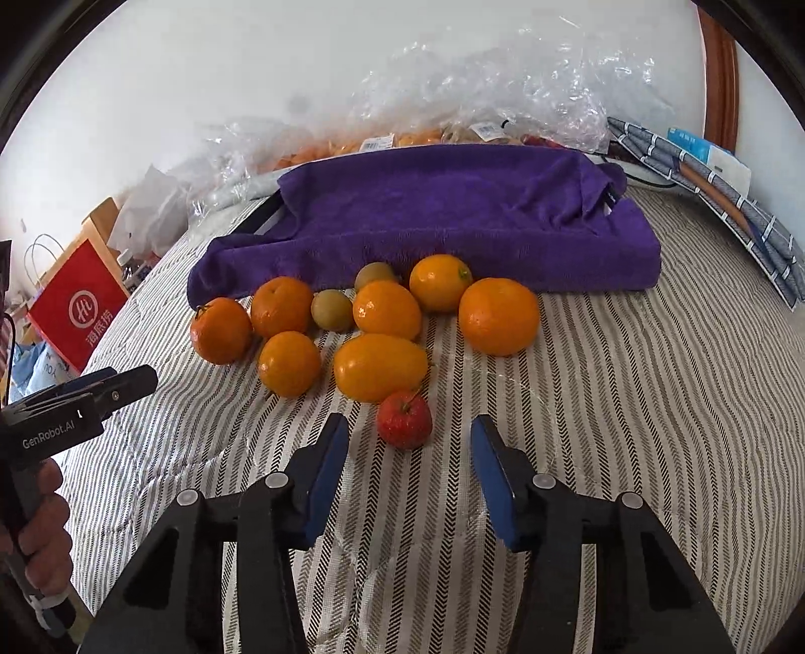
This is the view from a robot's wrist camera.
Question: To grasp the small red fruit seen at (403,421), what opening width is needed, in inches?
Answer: 1 in

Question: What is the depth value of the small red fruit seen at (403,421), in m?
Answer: 0.12 m

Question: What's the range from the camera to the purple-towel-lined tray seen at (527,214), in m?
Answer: 0.22 m

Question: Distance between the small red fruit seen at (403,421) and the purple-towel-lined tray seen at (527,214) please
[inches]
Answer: 8 in

